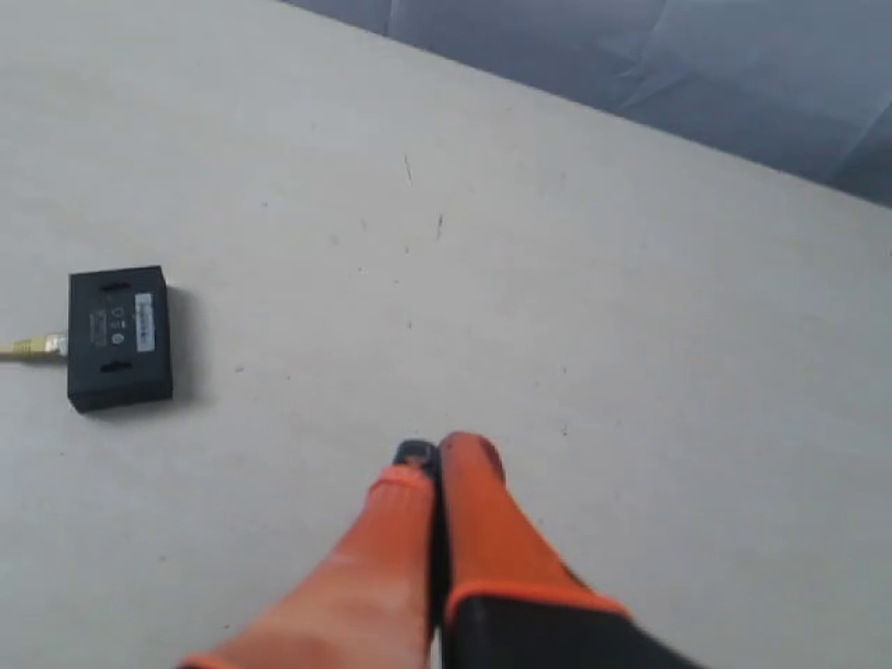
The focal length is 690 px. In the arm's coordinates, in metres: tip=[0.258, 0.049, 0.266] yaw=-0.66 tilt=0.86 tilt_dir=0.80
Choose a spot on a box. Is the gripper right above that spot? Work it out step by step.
Box: at (120, 336)
Going straight down, the gripper lands at: (358, 622)
Offset right in the picture ~ -0.151 m
Offset up in the picture ~ 0.149 m
Picture right, in the arm's axes = (cos(yaw), sin(yaw)) = (cos(-0.66), sin(-0.66)) = (0.790, -0.613)
Picture up, in the arm's axes = (-sin(yaw), cos(yaw)) = (0.613, 0.790)
Move = offset right * picture right + offset up * picture up = -0.151 * (0.790, -0.613) + 0.149 * (0.613, 0.790) = (-0.028, 0.210) m
Goal = tip + move = (0.258, 0.049) + (-0.028, 0.210) = (0.230, 0.259) m
Length of the move = sqrt((-0.028)**2 + 0.210**2) = 0.212 m
Lined up (within 0.02 m)? 0.212 >= 0.02, so no
